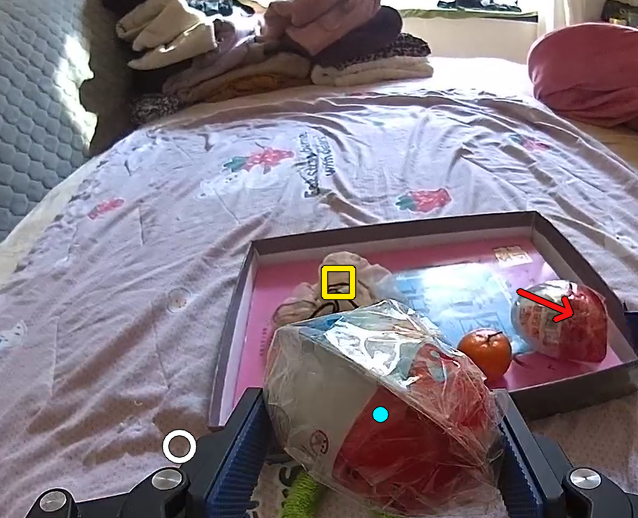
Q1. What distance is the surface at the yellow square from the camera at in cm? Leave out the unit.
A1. 31.1

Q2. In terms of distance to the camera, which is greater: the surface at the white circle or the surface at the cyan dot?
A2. surface at the white circle

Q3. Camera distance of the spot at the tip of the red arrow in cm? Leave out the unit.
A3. 23.7

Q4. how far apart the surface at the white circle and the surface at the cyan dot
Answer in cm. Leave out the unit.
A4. 23.2

